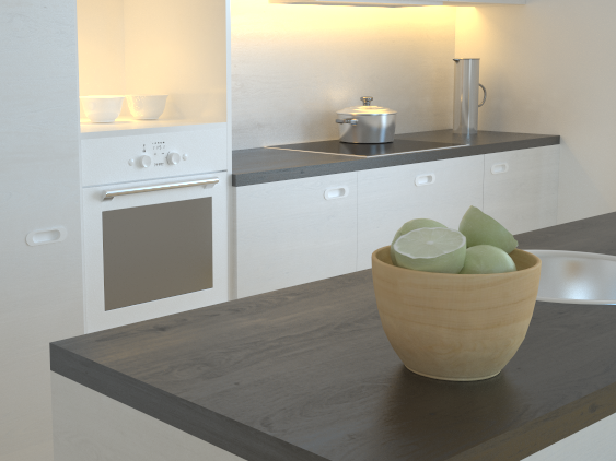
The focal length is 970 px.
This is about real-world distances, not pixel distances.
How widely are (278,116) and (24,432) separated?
1.86 m

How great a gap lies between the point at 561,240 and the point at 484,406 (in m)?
1.03

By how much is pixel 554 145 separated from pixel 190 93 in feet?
6.58

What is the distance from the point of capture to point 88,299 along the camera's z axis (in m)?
2.82

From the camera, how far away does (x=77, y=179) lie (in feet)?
8.89

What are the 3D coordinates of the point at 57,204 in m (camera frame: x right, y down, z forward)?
(-0.70, -0.07, 2.67)

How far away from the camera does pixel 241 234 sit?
320 centimetres

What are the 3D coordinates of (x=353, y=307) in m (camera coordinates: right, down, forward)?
(0.07, 0.12, 1.53)

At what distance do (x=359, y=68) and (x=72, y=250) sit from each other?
2.06 metres

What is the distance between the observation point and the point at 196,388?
1155 millimetres

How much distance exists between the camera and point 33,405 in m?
2.71

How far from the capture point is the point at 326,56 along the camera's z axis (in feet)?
13.9

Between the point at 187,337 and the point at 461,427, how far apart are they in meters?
0.45

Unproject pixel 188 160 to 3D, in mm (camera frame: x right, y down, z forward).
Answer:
(-375, -222, 3024)

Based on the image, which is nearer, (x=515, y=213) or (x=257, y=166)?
(x=257, y=166)

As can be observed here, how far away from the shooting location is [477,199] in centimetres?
416

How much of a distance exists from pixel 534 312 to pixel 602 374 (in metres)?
0.28

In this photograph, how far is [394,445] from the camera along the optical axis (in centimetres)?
100

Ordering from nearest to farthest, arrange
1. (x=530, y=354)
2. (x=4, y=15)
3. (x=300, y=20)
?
(x=530, y=354) → (x=4, y=15) → (x=300, y=20)

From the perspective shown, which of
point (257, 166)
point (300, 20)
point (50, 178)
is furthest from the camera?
point (300, 20)

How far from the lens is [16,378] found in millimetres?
2655

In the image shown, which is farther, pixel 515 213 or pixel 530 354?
pixel 515 213

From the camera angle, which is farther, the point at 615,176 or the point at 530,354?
the point at 615,176
